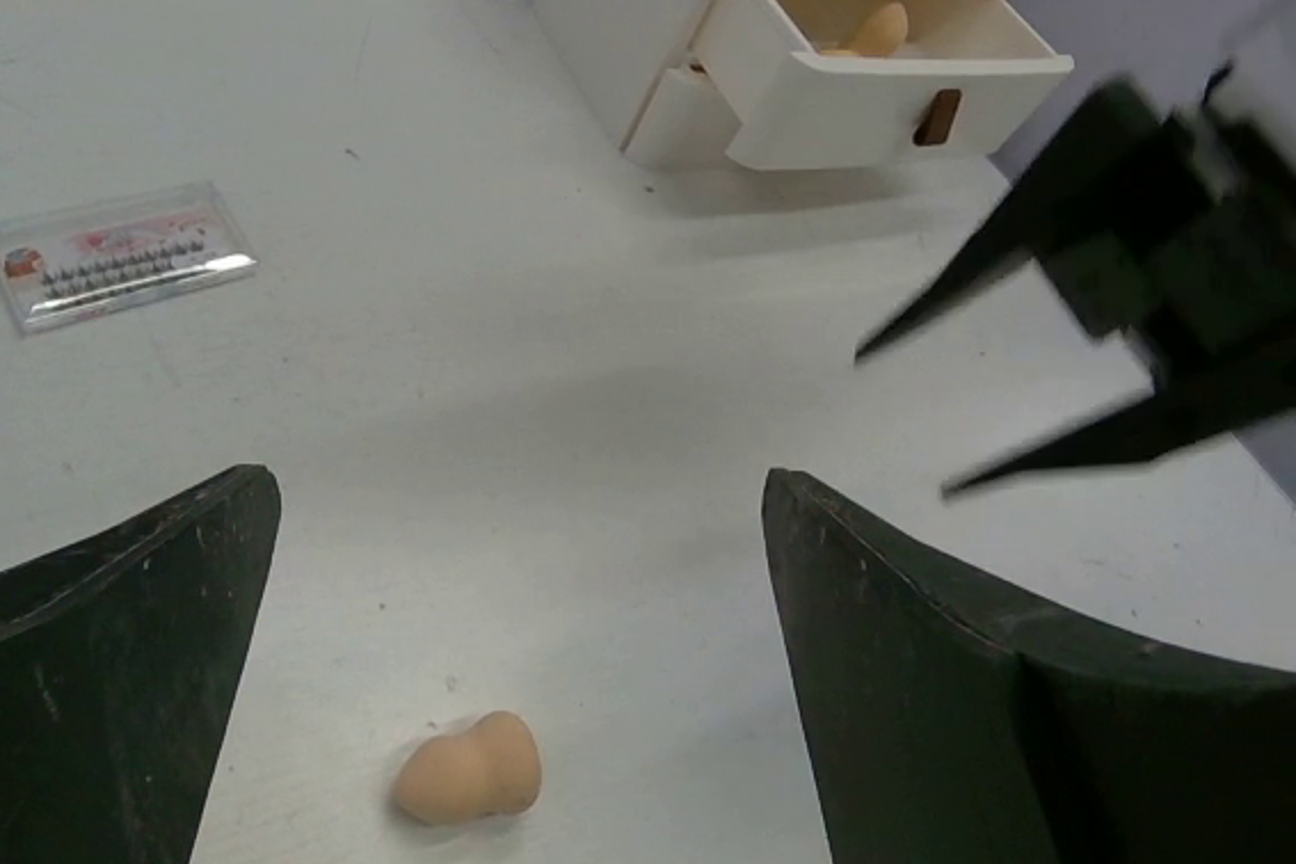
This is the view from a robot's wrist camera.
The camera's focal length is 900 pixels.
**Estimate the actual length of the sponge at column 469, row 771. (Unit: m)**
around 0.057 m

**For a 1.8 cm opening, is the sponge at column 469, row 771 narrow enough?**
no

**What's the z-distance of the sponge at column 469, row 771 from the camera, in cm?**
around 33.9 cm

